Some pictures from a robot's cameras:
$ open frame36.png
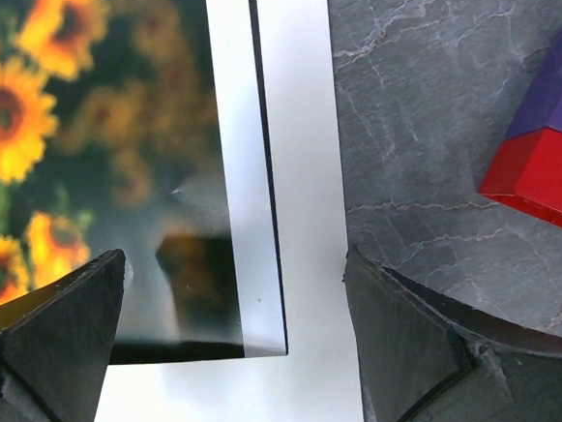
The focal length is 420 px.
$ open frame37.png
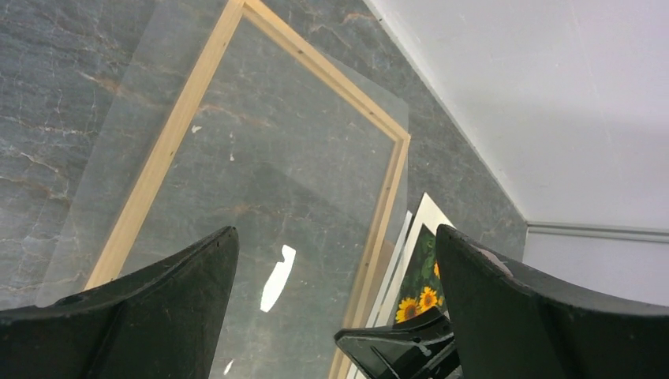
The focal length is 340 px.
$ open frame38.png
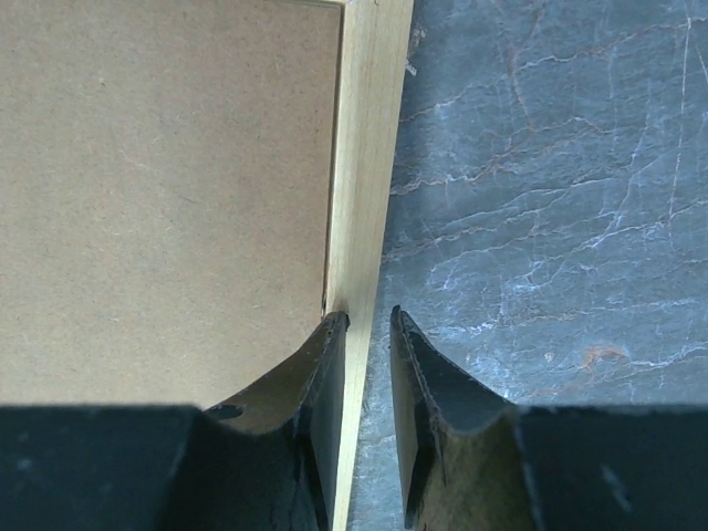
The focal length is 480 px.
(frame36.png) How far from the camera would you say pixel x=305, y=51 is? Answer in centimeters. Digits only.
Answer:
16
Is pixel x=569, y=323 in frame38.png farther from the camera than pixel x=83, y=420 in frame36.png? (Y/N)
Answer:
Y.
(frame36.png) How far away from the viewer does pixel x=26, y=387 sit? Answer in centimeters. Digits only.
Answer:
7
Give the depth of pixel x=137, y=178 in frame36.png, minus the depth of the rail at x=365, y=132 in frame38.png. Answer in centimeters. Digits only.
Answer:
4
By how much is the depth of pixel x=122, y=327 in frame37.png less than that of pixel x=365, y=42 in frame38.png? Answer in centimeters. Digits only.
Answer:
5
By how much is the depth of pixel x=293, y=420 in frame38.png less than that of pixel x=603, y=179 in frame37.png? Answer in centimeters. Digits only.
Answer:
66
